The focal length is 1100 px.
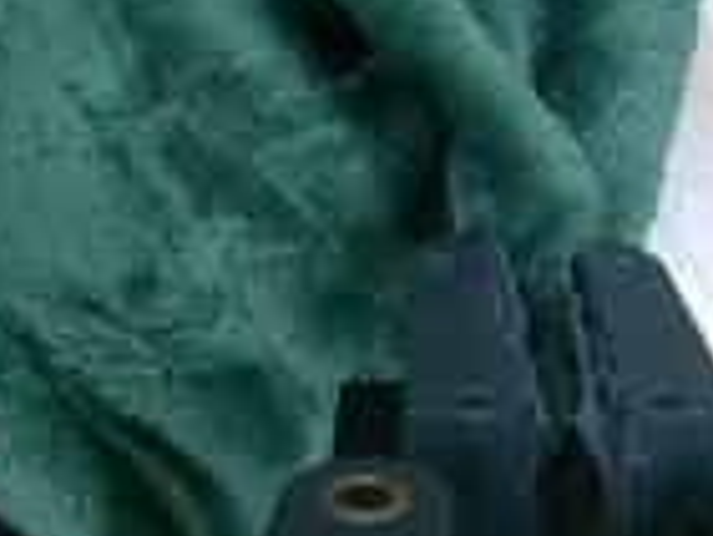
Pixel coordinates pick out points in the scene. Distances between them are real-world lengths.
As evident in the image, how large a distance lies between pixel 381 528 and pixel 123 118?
64mm

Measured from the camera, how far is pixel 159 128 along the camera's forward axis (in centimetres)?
11.6

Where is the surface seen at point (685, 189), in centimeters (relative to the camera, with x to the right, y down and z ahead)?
(5.2, -1.2, 16.9)

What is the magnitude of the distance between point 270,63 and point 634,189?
0.040m

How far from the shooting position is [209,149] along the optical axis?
4.55 inches

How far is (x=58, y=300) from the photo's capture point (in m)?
0.120

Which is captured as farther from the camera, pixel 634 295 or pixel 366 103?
pixel 366 103

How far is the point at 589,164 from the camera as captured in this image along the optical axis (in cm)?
10.5

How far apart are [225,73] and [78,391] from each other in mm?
37

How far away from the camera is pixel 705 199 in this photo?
16.8cm

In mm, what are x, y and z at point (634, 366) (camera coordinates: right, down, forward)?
(21, 7, 80)

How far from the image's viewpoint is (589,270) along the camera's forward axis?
0.311 feet

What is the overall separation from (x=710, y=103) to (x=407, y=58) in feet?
0.292

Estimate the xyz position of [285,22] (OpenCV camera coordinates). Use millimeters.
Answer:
(-7, -26, 118)

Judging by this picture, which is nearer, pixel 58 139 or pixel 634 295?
pixel 634 295

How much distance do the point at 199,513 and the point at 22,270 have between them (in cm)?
3.2

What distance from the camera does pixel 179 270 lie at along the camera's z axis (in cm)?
11.4

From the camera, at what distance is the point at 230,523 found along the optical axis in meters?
0.114

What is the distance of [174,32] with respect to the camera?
0.384 ft
